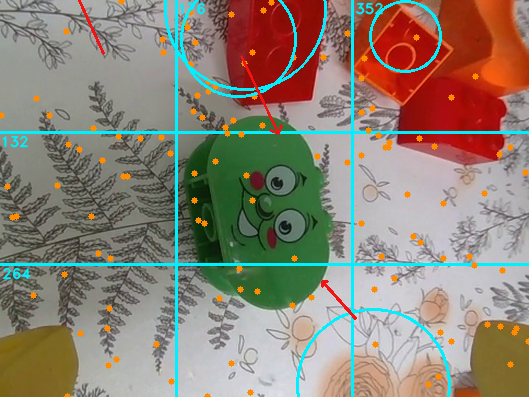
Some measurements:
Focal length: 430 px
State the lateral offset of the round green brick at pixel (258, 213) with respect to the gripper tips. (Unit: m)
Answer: 0.005 left
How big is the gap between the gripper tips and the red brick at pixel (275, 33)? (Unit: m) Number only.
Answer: 0.110
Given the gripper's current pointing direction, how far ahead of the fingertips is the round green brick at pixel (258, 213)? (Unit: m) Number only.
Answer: 0.050
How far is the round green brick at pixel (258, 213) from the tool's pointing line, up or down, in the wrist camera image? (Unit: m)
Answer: 0.005 up
